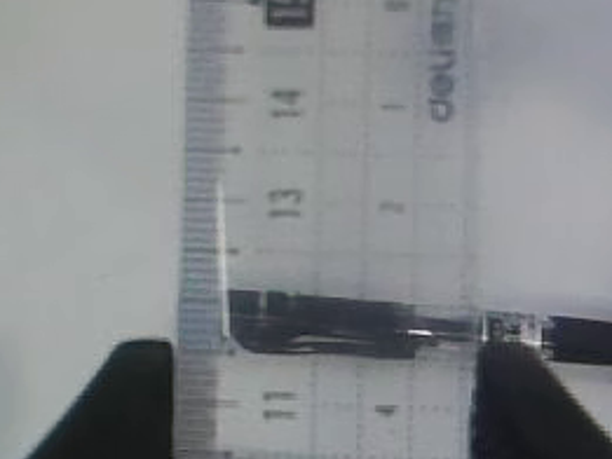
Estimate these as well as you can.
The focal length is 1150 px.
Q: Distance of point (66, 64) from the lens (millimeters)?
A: 318 millimeters
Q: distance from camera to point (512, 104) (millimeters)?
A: 317 millimeters
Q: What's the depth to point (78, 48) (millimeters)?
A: 319 millimeters
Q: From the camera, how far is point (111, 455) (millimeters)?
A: 95 millimeters
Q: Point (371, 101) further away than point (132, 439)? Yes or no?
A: yes
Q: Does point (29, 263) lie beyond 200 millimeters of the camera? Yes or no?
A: yes
